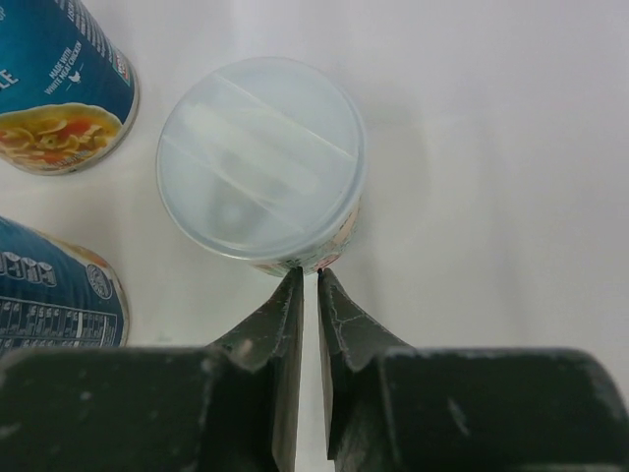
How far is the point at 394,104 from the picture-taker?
0.190 meters

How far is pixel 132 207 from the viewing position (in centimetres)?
19.3

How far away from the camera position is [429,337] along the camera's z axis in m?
0.159

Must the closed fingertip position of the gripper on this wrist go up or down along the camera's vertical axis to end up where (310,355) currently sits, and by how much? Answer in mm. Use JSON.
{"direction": "down", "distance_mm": 34}

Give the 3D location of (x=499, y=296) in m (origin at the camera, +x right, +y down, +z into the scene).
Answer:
(0.078, 0.025, 0.160)

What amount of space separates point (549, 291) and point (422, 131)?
9.1 cm

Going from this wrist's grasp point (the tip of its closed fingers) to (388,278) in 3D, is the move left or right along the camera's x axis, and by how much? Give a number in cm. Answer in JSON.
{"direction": "right", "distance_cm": 3.4}

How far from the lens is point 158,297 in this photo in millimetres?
179

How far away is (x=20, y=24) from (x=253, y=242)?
0.386ft

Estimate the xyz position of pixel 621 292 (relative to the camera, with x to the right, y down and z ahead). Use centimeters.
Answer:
(12.5, 2.2, 15.4)

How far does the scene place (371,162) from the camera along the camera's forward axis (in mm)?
184

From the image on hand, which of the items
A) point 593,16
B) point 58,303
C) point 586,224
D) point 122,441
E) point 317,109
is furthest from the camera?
point 593,16

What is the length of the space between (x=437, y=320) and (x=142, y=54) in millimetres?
211

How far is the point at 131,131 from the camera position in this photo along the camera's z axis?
205mm

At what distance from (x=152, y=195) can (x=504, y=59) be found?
0.189 metres

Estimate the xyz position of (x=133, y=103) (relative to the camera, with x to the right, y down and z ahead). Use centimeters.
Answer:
(-9.6, -7.1, 20.1)

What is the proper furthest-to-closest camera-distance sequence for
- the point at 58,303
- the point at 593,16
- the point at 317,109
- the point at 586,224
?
the point at 593,16 > the point at 586,224 > the point at 58,303 > the point at 317,109

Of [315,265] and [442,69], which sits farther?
[442,69]

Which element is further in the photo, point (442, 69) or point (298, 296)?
point (442, 69)

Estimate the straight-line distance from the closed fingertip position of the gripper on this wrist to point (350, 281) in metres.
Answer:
0.027

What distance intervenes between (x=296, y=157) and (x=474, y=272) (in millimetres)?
99

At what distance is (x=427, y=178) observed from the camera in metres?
0.178

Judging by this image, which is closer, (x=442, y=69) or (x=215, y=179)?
(x=215, y=179)

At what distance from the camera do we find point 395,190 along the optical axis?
179mm

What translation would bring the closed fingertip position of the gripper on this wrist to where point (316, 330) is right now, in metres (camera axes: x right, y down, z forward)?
(0.003, 0.024, 0.016)

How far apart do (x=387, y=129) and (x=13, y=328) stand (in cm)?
16.7

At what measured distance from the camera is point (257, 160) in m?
0.111
